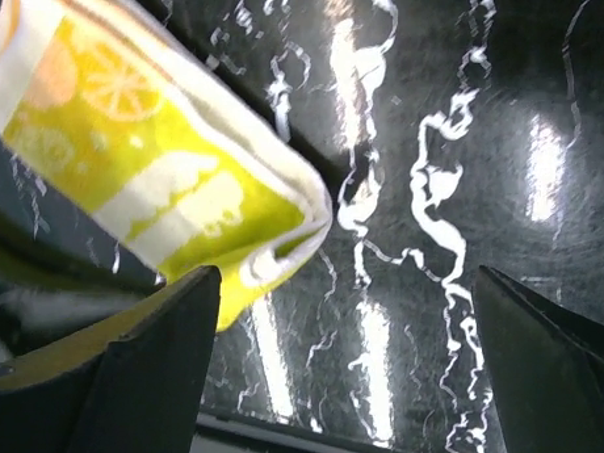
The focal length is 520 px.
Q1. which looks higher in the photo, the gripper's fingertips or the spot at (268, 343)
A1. In the photo, the gripper's fingertips appear higher than the spot at (268, 343).

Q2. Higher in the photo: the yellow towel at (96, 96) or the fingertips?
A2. The yellow towel at (96, 96) is higher in the photo.

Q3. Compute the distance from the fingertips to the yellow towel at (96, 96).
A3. The yellow towel is 18.4 cm away.

